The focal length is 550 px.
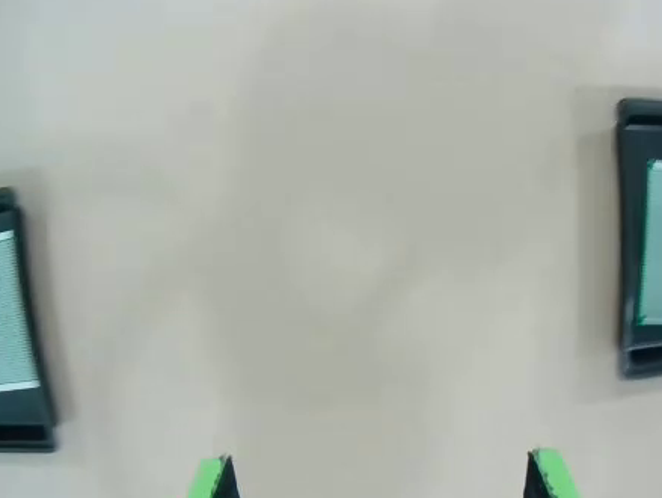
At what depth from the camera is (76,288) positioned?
0.363 meters

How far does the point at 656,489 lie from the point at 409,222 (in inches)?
12.07

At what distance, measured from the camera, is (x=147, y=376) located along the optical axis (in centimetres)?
36.7

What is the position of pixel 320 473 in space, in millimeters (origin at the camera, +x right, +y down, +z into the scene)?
(-10, 160, 369)

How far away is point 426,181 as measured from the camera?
35.2 centimetres

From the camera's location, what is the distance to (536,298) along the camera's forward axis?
0.356 m

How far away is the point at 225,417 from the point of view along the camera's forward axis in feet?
1.205

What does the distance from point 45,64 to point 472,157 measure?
1.037ft

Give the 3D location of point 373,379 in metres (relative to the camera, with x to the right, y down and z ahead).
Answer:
(0.028, 0.089, 0.362)

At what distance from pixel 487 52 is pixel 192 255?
24.2 centimetres

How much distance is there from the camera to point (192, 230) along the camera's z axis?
35.8cm

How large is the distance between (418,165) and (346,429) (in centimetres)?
18.7

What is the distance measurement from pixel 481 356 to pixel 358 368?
0.282ft

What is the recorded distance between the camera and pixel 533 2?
341 millimetres

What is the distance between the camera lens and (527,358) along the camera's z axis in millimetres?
359

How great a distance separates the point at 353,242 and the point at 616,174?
193 mm

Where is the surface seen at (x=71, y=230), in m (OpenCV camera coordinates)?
(-0.186, -0.016, 0.361)

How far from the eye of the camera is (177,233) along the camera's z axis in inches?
14.12
